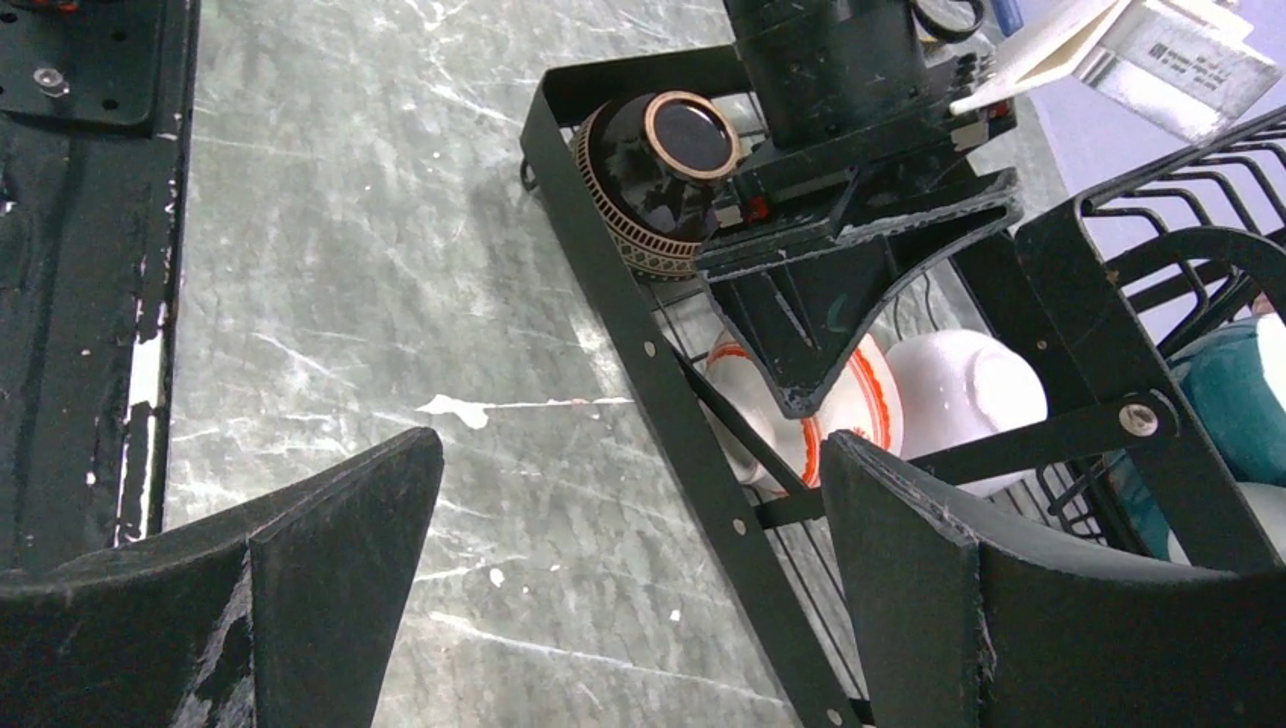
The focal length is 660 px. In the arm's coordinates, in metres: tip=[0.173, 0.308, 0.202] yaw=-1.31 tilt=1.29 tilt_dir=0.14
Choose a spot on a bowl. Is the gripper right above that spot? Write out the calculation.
Bowl: at (859, 408)
Going straight down, the gripper lands at: (488, 543)
Gap right in the picture ≈ 0.157 m
Gap up in the picture ≈ 0.063 m
Picture right, in the arm's axes = (cos(yaw), sin(yaw)) = (cos(-1.31), sin(-1.31)) = (0.258, -0.966)
Picture up, in the arm's axes = (-sin(yaw), cos(yaw)) = (0.966, 0.258)
Move = gap right × picture right + gap up × picture up = 0.157 × (0.258, -0.966) + 0.063 × (0.966, 0.258) = (0.101, -0.135) m
New position = tip + move = (0.173, 0.308) + (0.101, -0.135) = (0.274, 0.173) m
Length of the move = √(0.101² + (-0.135)²) = 0.169 m
Lined up (within 0.02 m)? 0.169 ≥ 0.02, so no
